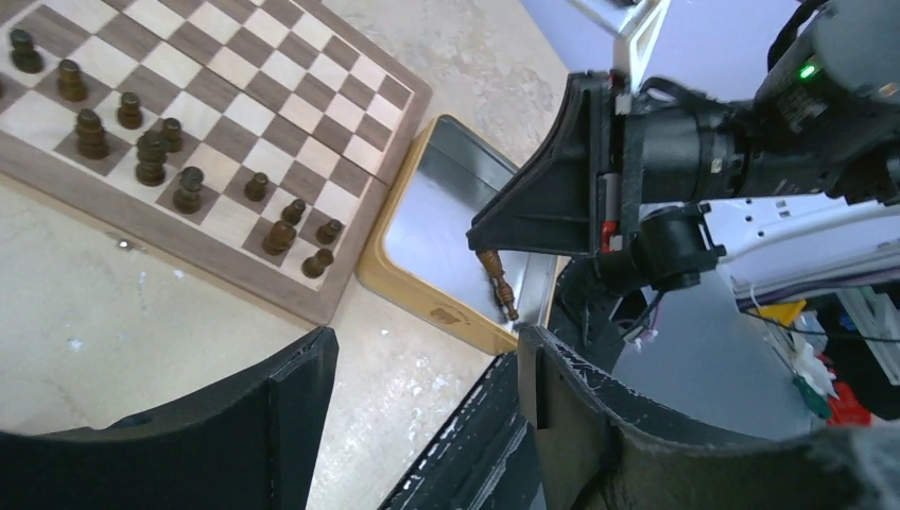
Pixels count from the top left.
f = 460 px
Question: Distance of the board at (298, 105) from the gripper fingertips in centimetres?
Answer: 31.6

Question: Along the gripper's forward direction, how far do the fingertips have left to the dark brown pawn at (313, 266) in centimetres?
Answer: 14.5

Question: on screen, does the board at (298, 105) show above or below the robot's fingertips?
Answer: above

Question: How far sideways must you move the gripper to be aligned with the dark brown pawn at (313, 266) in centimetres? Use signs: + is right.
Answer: -9.9

